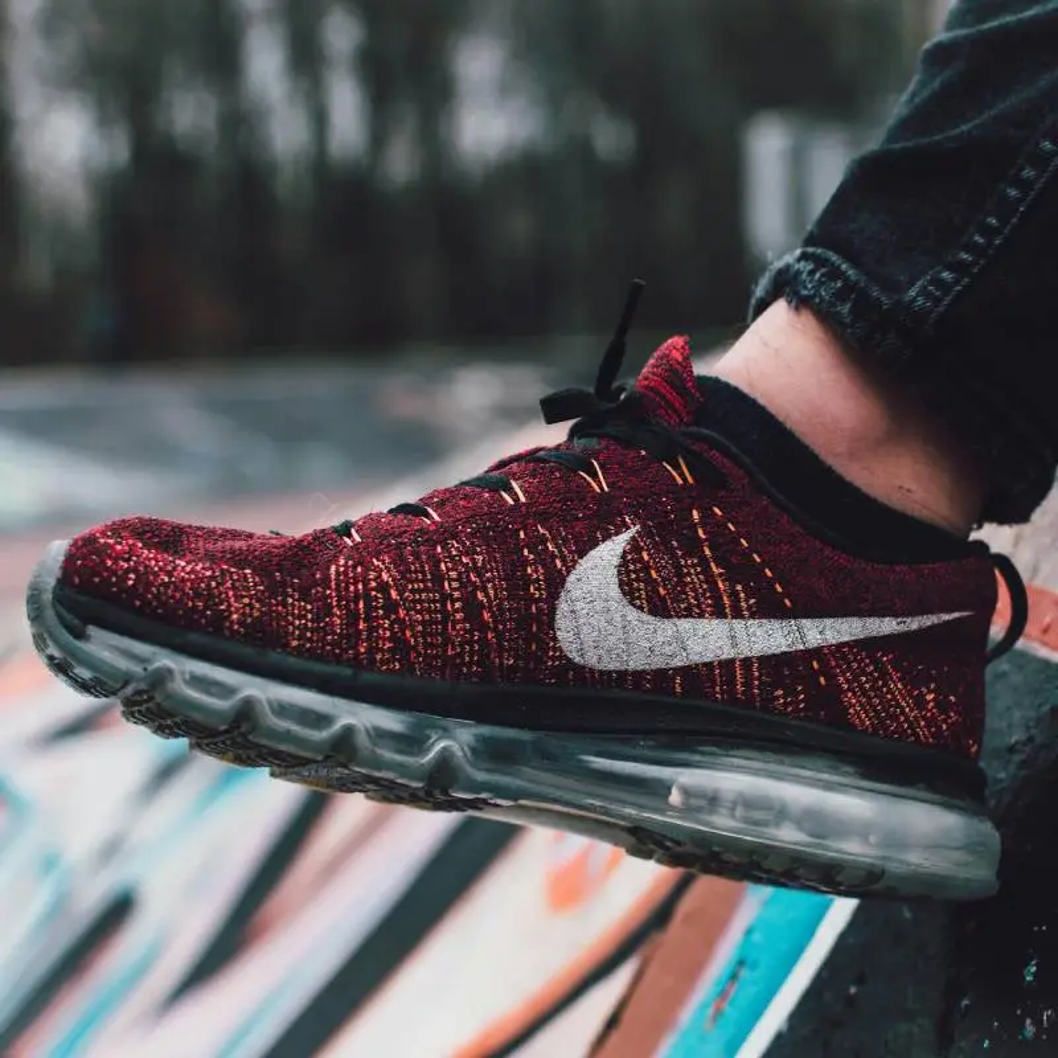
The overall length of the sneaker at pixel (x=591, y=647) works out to 28.5 cm.
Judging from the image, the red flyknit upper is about 27.8 cm long.
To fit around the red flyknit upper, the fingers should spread 10.6 cm.
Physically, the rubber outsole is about 28.3 cm in length.
